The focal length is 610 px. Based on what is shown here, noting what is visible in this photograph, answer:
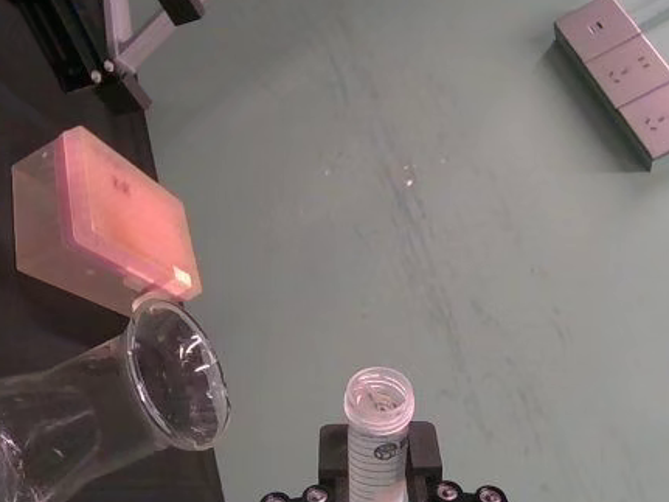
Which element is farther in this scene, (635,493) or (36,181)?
(635,493)

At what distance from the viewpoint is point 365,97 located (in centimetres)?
96.1

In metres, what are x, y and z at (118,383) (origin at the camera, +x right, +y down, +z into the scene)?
(-0.054, 0.033, 0.156)

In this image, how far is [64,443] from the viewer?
0.169 metres

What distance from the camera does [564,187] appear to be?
0.800 metres

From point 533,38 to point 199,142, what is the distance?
569 millimetres

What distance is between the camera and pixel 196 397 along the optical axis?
18.0cm

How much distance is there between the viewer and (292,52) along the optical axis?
1046 mm

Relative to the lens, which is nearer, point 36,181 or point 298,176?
point 36,181

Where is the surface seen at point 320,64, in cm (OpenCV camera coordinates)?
(-2.3, -31.3, 101.6)

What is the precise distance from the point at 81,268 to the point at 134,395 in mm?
236

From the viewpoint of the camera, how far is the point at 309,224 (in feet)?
3.016

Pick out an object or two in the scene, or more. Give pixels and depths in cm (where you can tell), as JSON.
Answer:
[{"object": "pink box", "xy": [104, 223], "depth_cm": 35.6}, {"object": "test tube", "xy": [377, 417], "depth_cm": 15.0}, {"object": "green wall", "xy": [475, 243], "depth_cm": 81.9}, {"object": "triple socket plate", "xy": [634, 81], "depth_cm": 78.0}, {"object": "beaker", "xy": [41, 420]}]

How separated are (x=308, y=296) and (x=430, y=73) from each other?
39.0 centimetres

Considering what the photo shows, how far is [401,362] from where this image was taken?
802 mm

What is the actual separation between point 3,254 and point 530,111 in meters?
0.715

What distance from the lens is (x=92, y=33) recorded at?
0.255m
